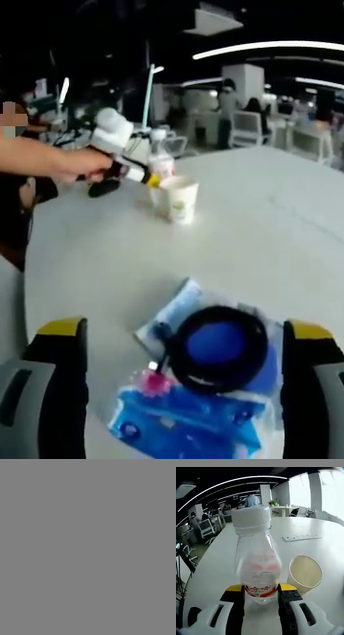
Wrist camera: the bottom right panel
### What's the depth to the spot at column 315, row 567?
Roughly 11.5 centimeters.

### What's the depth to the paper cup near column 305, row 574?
Roughly 13.3 centimeters.

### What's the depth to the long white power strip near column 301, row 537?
Roughly 36.5 centimeters.

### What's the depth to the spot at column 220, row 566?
Roughly 25.1 centimeters.

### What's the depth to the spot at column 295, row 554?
Roughly 26.4 centimeters.

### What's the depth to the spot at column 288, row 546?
Roughly 31.0 centimeters.

